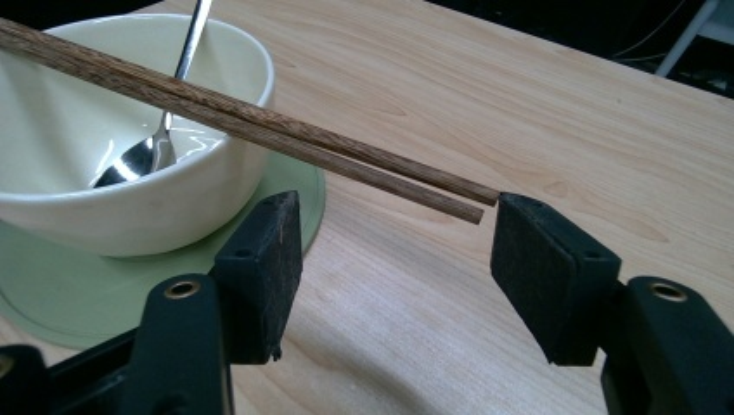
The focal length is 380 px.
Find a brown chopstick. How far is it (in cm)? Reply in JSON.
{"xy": [269, 128], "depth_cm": 10.6}
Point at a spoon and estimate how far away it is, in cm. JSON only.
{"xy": [149, 156], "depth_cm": 17.3}
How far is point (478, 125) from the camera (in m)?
0.248
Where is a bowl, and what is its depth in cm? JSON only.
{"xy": [71, 125], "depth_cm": 17.9}
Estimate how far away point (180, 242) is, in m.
0.152
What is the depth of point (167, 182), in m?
0.115
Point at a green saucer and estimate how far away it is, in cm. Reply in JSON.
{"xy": [71, 291], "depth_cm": 15.7}
